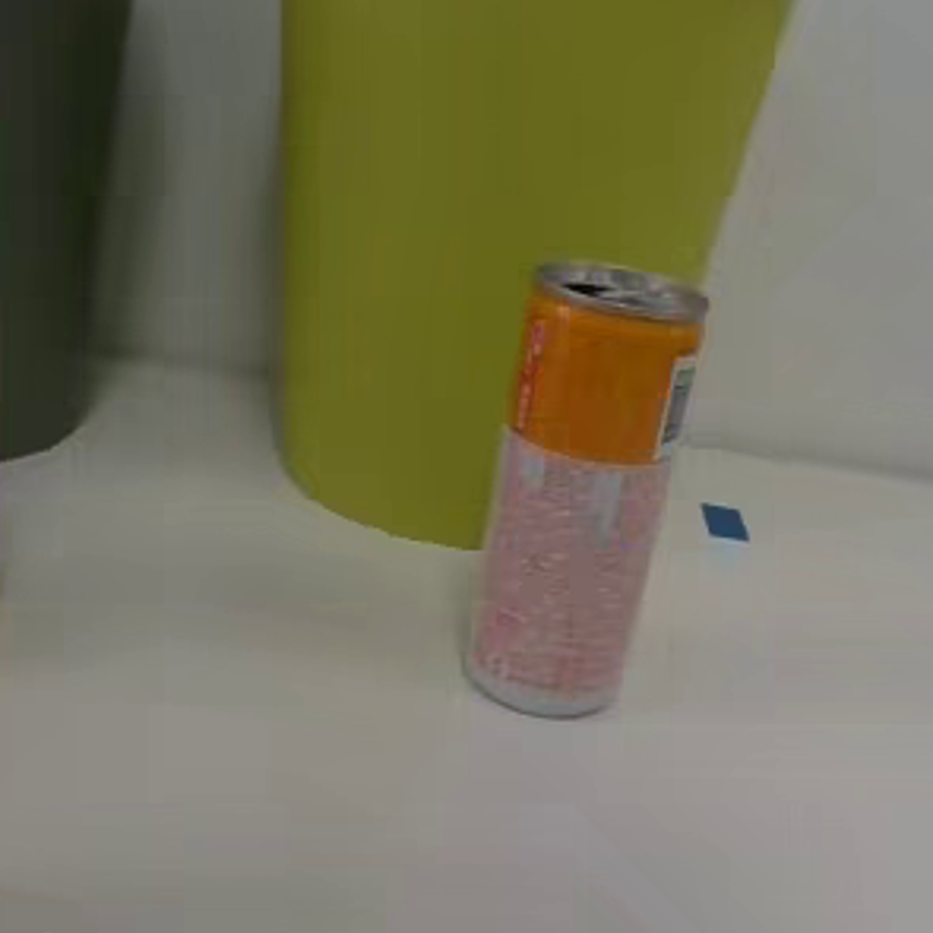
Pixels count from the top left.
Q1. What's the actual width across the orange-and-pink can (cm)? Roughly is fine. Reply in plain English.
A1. I'd say 5 centimetres.

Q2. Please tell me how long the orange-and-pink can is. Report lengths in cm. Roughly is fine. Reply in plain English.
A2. I'd say 14 centimetres.

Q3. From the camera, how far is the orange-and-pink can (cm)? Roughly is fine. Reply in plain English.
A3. 36 centimetres, roughly.

